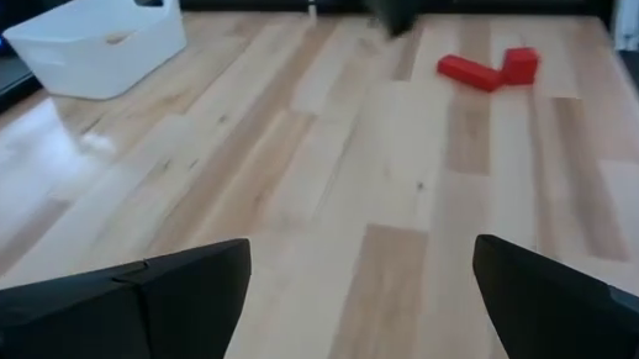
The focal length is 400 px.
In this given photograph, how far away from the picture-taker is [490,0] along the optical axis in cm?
59.1

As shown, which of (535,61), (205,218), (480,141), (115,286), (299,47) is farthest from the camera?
(299,47)

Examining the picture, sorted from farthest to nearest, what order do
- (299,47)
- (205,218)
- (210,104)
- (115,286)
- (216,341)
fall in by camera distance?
(299,47) > (210,104) > (205,218) > (216,341) > (115,286)

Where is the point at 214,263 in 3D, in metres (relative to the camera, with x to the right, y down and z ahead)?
(-0.023, 0.018, 0.088)

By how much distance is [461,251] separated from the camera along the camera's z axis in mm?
283

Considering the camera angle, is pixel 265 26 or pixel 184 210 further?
pixel 265 26

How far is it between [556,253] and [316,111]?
0.268m

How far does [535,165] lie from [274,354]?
264 millimetres

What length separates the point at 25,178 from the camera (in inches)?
15.69

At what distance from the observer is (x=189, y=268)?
8.0cm

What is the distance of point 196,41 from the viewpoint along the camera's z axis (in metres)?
0.624

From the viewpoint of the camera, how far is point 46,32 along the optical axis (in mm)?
528

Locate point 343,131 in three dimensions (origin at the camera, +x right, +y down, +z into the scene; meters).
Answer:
(0.024, -0.049, 0.407)

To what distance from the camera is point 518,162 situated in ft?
1.141

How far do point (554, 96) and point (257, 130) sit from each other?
31.6 cm

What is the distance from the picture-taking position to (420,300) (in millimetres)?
257

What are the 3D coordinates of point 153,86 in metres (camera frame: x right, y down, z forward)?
(-0.216, -0.121, 0.524)

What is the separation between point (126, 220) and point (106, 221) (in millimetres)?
17

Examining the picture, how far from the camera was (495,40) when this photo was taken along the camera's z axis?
530 millimetres

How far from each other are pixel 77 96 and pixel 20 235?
24.2 cm

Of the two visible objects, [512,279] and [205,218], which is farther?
[205,218]

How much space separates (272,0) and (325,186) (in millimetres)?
475
